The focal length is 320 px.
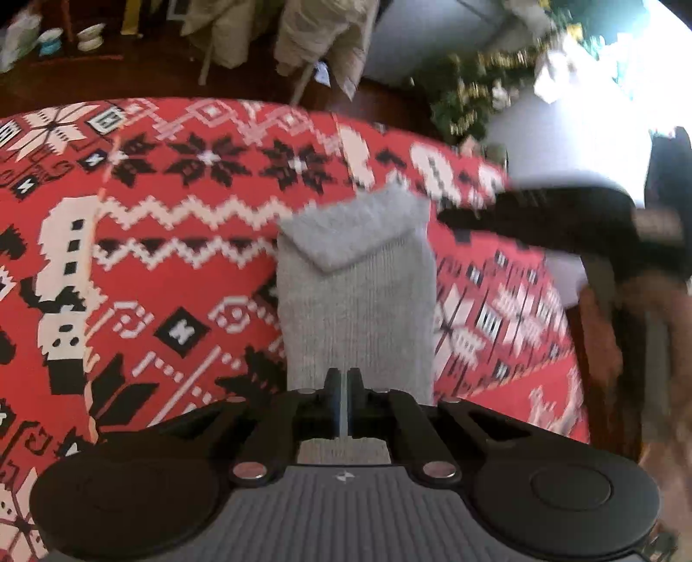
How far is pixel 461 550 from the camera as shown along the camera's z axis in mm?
35

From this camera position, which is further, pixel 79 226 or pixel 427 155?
pixel 427 155

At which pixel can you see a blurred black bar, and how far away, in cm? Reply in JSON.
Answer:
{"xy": [541, 216], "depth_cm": 15.8}

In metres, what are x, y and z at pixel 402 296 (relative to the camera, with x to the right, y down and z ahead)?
(0.038, -0.003, 0.216)

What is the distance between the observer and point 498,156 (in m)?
1.064

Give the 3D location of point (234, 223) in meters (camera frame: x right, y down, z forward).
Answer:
(-0.083, -0.059, 0.227)

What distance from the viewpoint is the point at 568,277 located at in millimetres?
929

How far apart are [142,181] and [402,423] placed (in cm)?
24.5

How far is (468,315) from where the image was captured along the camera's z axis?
300 mm

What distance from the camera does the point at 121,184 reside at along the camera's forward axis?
7.55 inches

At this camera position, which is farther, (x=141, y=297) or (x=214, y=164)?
(x=214, y=164)

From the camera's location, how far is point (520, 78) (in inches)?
36.58

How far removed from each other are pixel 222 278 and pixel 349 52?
90.8 cm

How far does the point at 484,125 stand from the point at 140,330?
1510 millimetres

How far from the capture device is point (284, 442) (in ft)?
0.218

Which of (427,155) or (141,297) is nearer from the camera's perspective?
(141,297)

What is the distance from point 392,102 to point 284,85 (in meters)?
0.552

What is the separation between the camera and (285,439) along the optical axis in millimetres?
68
